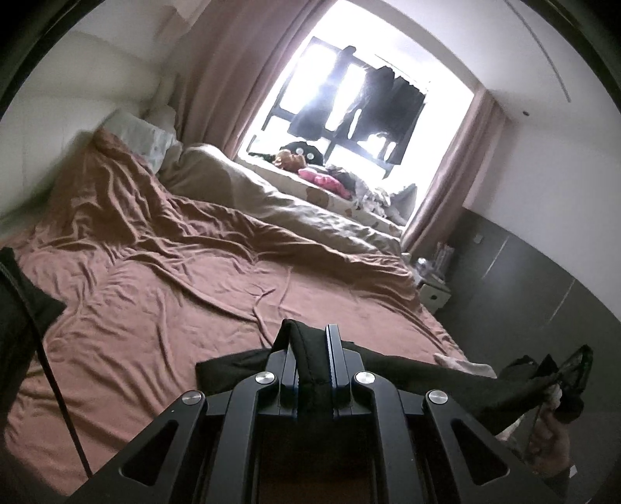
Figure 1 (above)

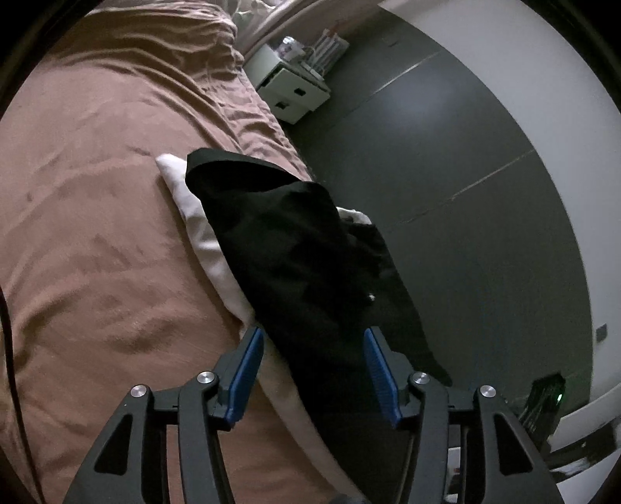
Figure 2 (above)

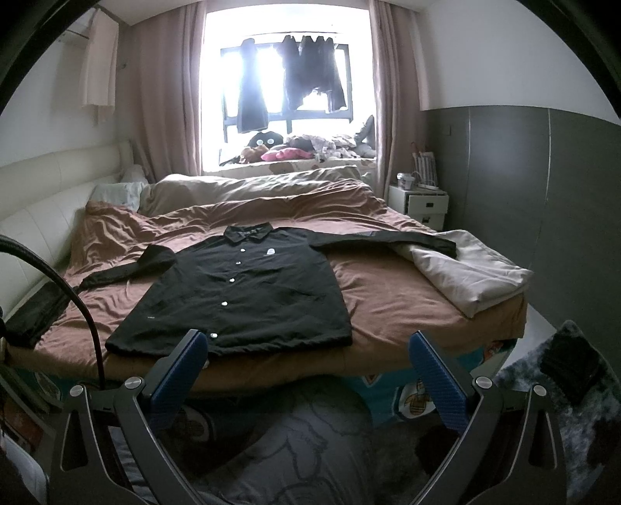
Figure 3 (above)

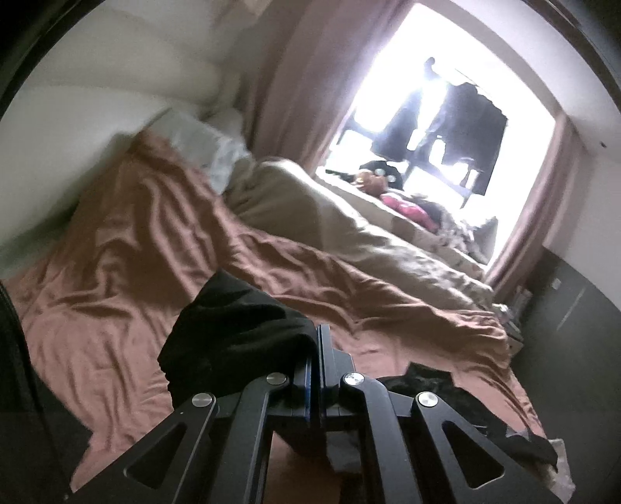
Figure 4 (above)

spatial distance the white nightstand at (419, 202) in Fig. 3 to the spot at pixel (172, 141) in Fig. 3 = 1.86m
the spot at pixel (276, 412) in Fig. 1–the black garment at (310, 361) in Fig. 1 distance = 0.03m
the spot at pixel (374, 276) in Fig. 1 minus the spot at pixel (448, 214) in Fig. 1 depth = -0.69m
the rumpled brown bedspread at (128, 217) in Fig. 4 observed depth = 0.42m
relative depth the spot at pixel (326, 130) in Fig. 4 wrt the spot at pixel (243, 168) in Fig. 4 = 0.27m
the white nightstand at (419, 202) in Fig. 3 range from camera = 1.54m
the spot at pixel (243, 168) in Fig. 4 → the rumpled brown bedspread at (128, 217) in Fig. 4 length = 0.51m
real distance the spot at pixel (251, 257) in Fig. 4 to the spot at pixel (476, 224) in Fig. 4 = 1.85m
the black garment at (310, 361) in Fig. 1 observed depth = 0.10m
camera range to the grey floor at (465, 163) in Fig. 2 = 0.82m
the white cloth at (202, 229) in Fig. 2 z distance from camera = 0.20m
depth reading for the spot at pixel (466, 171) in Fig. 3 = 1.44m
